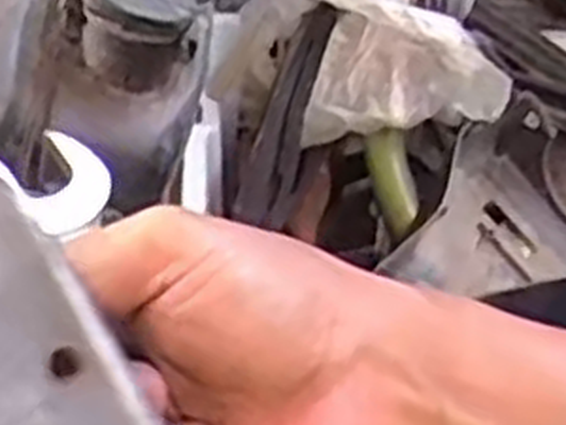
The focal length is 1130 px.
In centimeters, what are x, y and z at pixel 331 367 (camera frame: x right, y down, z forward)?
(1.2, 3.8, 28.0)

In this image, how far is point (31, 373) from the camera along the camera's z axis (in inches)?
9.78

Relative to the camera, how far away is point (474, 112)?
687 millimetres

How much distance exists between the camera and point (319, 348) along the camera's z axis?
0.279 metres

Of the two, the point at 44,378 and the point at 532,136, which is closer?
the point at 44,378

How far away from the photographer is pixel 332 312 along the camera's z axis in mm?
285

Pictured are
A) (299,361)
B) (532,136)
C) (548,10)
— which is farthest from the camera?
(548,10)

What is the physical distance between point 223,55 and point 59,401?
55.7 centimetres

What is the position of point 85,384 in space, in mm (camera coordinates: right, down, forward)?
(-43, 38, 245)

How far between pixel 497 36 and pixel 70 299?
58.1cm

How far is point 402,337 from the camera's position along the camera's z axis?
0.952 ft

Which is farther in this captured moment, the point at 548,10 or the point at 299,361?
the point at 548,10

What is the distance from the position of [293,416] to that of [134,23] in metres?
0.279

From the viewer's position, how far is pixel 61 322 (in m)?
0.246

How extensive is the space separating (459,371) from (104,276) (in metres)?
0.094

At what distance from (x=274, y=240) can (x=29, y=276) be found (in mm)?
68

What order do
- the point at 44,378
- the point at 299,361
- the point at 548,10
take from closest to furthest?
1. the point at 44,378
2. the point at 299,361
3. the point at 548,10

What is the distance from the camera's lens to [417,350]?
0.290 meters

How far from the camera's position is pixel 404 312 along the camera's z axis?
0.294 metres

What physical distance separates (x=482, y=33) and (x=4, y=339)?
0.583 metres

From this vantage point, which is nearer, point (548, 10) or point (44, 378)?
point (44, 378)

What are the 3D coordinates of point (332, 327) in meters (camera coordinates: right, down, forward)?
(0.013, 0.029, 0.284)

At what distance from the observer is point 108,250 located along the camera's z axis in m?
0.275
